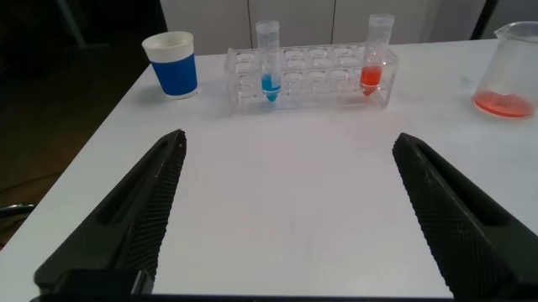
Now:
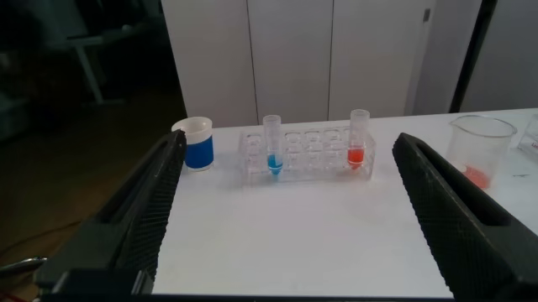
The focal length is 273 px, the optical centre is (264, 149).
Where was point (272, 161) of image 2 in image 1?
[268, 83]
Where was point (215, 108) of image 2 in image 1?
[205, 46]
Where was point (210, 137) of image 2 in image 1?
[192, 57]
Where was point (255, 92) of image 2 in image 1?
[249, 29]
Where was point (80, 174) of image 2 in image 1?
[64, 121]
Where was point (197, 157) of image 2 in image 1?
[176, 80]
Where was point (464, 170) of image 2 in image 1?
[505, 94]
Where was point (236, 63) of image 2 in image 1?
out of view
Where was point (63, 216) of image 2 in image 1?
[49, 164]
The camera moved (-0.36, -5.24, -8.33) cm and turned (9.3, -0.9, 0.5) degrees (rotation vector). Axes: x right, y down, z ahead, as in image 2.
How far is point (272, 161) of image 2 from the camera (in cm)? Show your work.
Match in image 1: (268, 83)
Lens distortion: small
Corrected for the turn = (268, 83) rotated by (-9.3, 0.9, -0.5) degrees = (272, 128)
Parallax in y = 128 − 161 = -33 px
Pixels from centre = 128 − 149 = -21 px
Depth = (focal length × move down − pixels from centre × move ahead) ÷ parallax = (273 × (-5.24) − (-21) × (-8.33)) ÷ (-33) = (-1430.52 − 174.93) ÷ (-33) = -1605.45 ÷ (-33) = 48.6 cm
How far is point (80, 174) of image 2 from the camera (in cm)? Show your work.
Match in image 1: (64, 121)
Lens distortion: small
Corrected for the turn = (64, 121) rotated by (-9.3, 0.9, -0.5) degrees = (71, 167)
Parallax in x = 71 − 80 = -9 px, too small to triangulate
Depth ≈ 196.1 cm
